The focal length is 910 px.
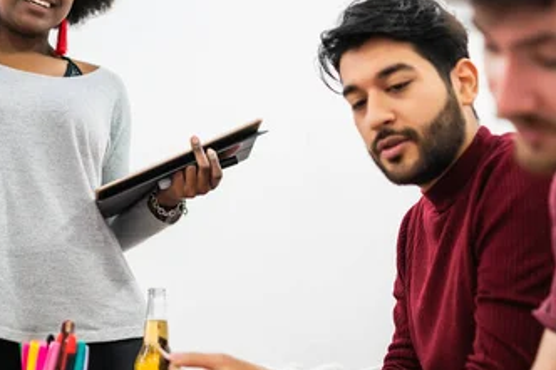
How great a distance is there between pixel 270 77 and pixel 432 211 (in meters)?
1.60

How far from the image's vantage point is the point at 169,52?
9.92ft

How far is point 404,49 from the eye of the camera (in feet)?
4.98

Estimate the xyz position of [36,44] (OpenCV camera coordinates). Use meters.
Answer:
(-0.50, -0.29, 1.90)

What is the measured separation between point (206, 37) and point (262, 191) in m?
0.55

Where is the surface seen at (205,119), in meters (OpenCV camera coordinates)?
(-0.24, -0.22, 3.01)

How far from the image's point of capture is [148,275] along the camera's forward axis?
2.88 metres

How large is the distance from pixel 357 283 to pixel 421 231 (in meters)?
1.38

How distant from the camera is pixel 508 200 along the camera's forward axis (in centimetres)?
133

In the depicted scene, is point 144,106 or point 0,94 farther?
point 144,106

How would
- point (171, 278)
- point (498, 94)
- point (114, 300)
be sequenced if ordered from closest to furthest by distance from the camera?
point (498, 94)
point (114, 300)
point (171, 278)

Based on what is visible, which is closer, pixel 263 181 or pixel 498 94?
pixel 498 94

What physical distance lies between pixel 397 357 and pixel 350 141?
159cm

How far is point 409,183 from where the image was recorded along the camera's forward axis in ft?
5.02

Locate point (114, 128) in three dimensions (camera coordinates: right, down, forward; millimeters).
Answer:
(-348, -121, 1944)

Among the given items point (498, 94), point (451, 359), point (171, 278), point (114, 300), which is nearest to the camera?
point (498, 94)

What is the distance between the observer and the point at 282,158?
9.98 feet

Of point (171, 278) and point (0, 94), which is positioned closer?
point (0, 94)

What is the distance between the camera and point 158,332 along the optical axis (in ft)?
4.32

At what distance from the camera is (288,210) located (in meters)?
3.00

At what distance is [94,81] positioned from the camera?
74.4 inches

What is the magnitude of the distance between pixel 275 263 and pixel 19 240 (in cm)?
137

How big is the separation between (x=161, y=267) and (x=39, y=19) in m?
1.21
